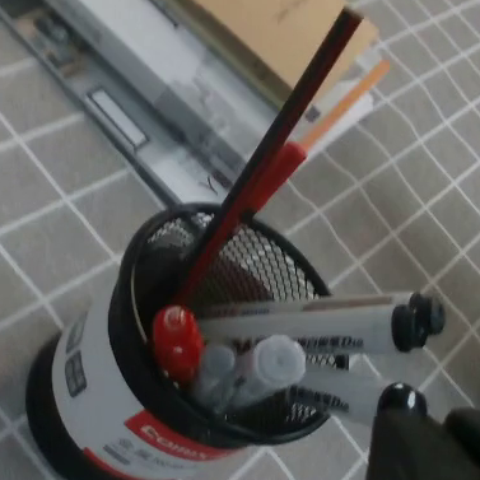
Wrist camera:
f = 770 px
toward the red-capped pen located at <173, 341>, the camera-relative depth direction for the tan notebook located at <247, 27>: closer
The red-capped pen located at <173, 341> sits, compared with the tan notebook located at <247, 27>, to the left in the photo.
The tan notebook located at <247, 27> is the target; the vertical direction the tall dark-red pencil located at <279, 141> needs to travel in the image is up.
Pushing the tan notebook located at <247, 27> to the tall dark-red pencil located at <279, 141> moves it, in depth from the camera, closer
